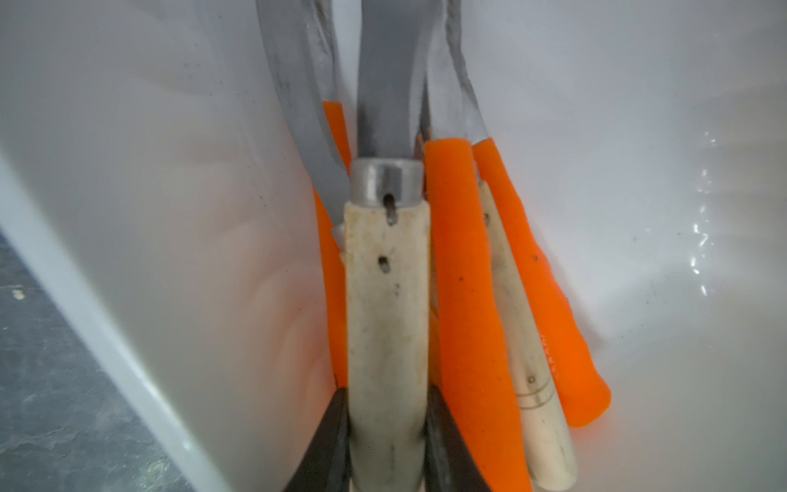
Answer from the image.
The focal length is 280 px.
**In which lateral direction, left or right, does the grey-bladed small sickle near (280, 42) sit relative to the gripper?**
I'd say left.

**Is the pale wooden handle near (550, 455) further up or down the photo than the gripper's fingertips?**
The pale wooden handle near (550, 455) is further down in the photo.

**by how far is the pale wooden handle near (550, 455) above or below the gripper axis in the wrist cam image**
That's 35 mm down, gripper frame.

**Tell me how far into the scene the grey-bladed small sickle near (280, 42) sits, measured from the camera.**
Close to 85 mm.

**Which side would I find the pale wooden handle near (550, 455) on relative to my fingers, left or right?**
It's right for the pale wooden handle near (550, 455).

